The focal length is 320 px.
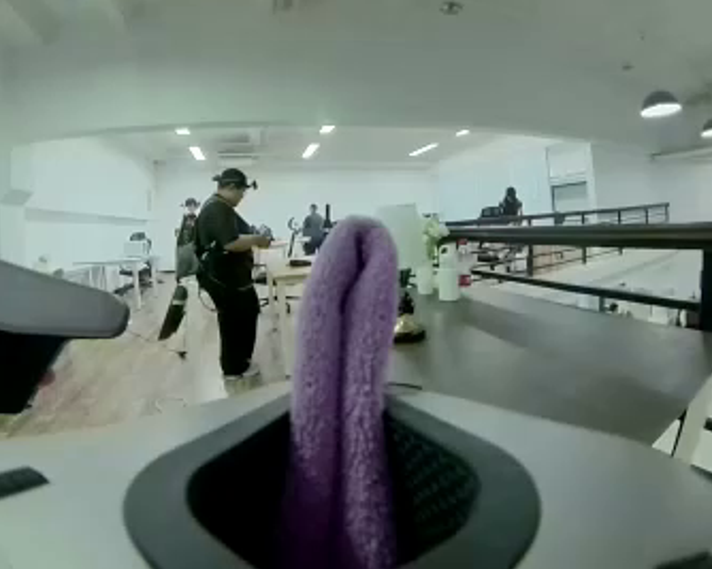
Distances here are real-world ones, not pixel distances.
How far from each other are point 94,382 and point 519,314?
2.859 meters

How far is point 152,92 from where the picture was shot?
2.431 metres

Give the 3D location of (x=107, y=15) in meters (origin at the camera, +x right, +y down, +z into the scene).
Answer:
(-2.492, -2.550, 1.947)

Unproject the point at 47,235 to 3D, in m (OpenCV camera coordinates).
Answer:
(-3.887, -0.433, 3.053)

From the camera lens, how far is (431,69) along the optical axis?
325.7 cm

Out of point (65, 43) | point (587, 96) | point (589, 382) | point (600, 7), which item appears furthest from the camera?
point (587, 96)

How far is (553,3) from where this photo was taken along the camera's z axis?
8.437ft

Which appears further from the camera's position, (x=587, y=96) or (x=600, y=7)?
(x=587, y=96)

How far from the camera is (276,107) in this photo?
2881 mm

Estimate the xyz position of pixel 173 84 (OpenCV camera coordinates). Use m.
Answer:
(-1.813, -1.917, 2.480)

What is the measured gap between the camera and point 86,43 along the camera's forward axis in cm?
203.6

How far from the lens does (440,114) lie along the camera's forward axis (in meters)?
3.469

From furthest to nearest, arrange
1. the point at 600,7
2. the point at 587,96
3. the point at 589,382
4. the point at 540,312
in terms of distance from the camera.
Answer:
the point at 587,96
the point at 600,7
the point at 540,312
the point at 589,382

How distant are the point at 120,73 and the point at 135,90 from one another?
263 mm

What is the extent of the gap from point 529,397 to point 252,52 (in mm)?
3573

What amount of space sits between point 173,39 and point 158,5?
1.429 feet

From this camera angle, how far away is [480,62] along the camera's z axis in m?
3.387

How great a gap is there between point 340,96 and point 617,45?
4191 mm

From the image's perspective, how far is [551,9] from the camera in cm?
269.3

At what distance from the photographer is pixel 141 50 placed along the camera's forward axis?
7.434ft

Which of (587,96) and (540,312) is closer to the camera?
(540,312)

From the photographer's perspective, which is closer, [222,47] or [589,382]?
[589,382]

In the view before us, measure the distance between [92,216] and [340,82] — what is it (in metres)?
4.428
